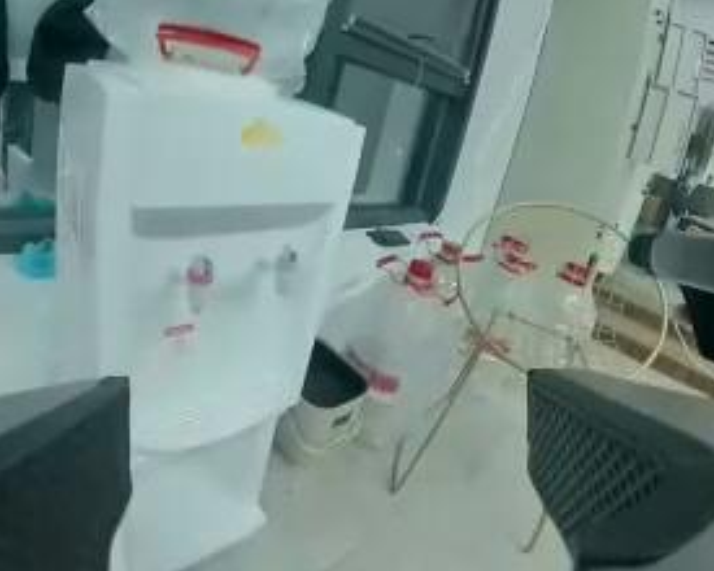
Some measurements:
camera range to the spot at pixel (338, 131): 41.0 cm
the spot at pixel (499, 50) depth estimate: 151.5 cm
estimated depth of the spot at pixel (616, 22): 116.9 cm
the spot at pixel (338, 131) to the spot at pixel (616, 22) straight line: 154.3 cm
